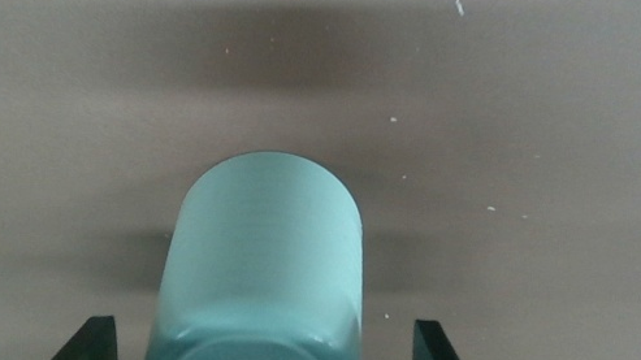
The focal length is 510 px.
**How far are the fingers' ends from the mint cup near (261, 316)?
[1] 5.1cm
[2] 1.6cm
[3] 2.8cm**
[1] 5.1cm

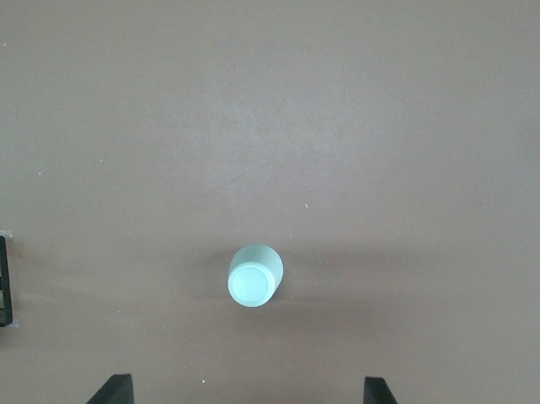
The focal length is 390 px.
**How far are the fingers' ends from the pale mint green tapered cup near (254, 276)?
[1] 30.3cm
[2] 16.8cm**
[1] 30.3cm

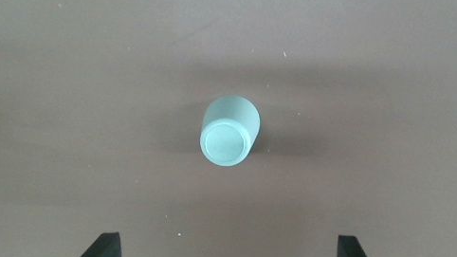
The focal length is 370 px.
**How far are the fingers' ends from the pale mint green cup near (228, 131)?
[1] 24.3cm
[2] 12.5cm**
[1] 24.3cm

